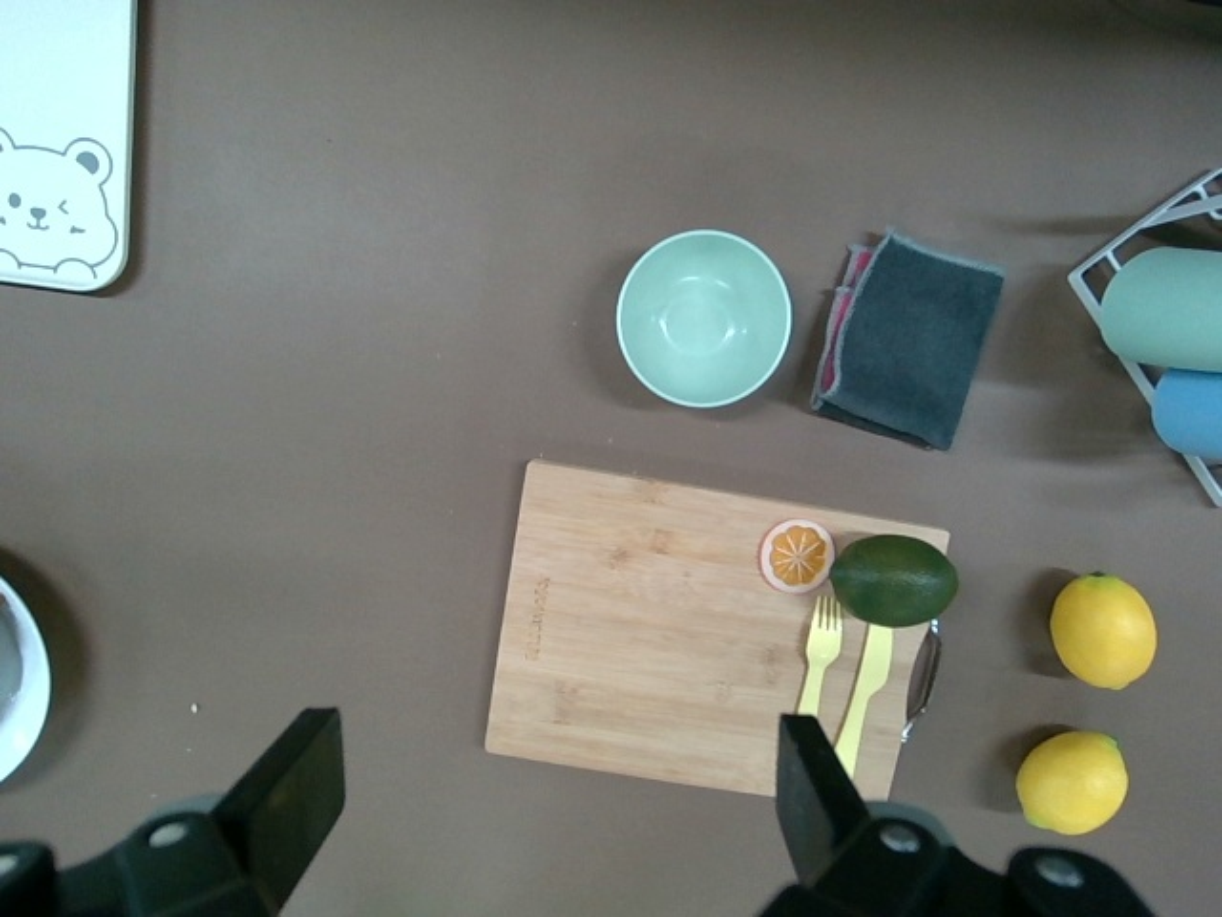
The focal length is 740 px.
If x runs from the photo's left edge rightward, is the orange slice at (795,553)'s x minus the bear drawing at (58,228)'s x negative?
A. no
B. yes
A
If I tell a helper to swap the bear drawing at (58,228) with the orange slice at (795,553), in which direction would they carry the orange slice at (795,553) across the image, right or left?
A. left
B. right
A
If the picture were mirrored top-to-bottom, would the bear drawing at (58,228) then sit nearer the top edge than the orange slice at (795,553)?
A. yes
B. no
B
